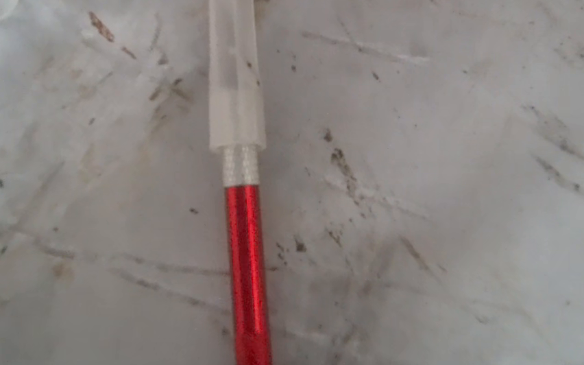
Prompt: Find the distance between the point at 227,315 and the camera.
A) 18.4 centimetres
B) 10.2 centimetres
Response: B) 10.2 centimetres

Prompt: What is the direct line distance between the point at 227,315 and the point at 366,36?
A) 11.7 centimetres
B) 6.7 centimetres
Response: B) 6.7 centimetres

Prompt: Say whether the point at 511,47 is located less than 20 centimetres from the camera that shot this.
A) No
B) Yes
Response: B) Yes

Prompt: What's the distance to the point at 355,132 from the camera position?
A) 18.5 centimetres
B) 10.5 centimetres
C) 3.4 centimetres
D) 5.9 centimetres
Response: B) 10.5 centimetres

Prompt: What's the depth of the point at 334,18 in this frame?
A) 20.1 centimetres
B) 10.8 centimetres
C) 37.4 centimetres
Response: B) 10.8 centimetres

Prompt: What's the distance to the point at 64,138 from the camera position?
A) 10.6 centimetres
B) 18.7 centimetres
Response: A) 10.6 centimetres

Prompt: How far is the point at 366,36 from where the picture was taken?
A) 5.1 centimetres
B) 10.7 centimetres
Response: B) 10.7 centimetres

